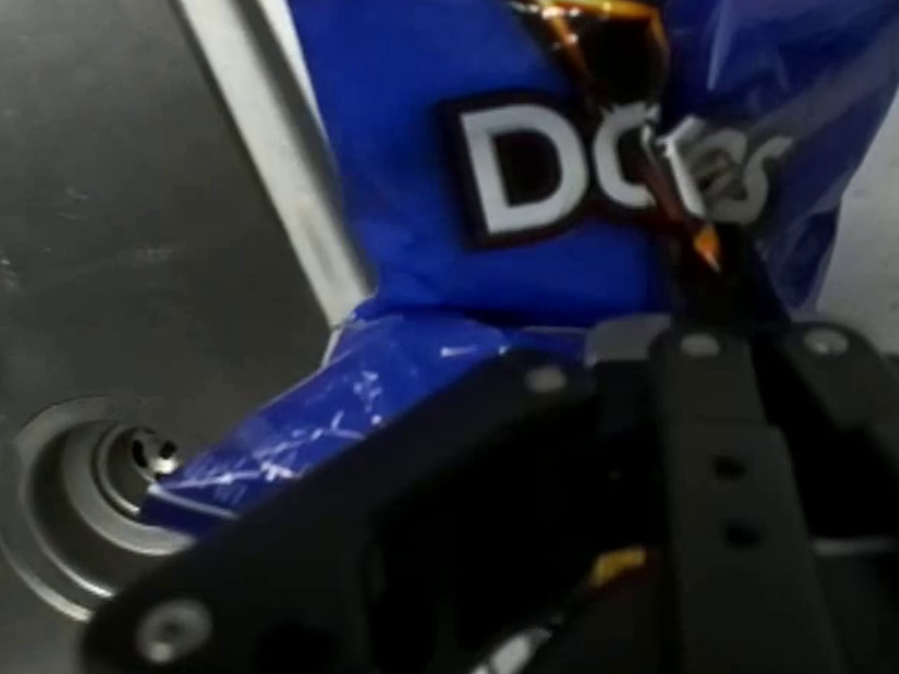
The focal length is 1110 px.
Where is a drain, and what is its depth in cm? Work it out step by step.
Position in the image: (72, 471)
Opposite edges: (6, 554), (168, 438)
Apparent size = sqrt((168 - 6)^2 + (554 - 438)^2) = 199 px
Physical size ≈ 9.4 cm
Distance = focal length * physical size / apparent size = 1110 * 9.4 / 199 = 52.4 cm
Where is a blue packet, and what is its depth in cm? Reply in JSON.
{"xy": [504, 64], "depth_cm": 15.5}
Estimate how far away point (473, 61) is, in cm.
15.5
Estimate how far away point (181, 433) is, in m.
0.47
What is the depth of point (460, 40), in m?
0.15
